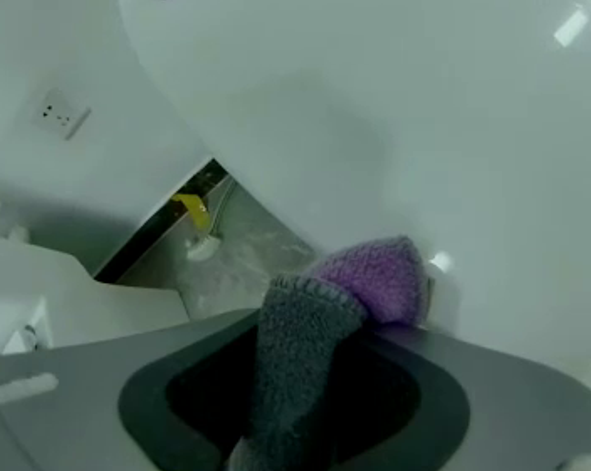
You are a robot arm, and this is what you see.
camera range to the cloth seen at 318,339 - 84 mm
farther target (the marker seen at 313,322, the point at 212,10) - no marker visible
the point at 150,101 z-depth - 419 mm
